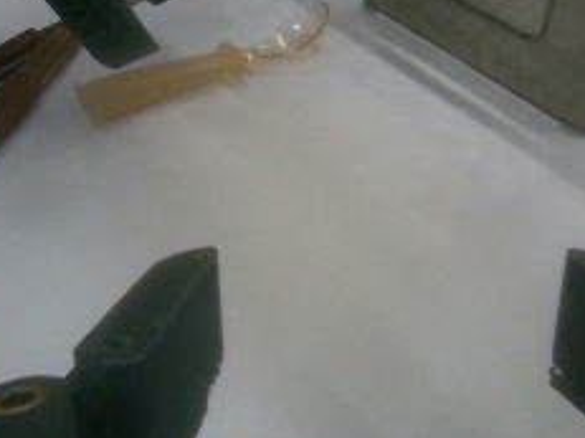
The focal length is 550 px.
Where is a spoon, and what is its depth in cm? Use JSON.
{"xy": [125, 92], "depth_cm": 25.4}
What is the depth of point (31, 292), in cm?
20.7
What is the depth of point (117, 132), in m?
0.255
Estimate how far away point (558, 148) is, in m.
0.235
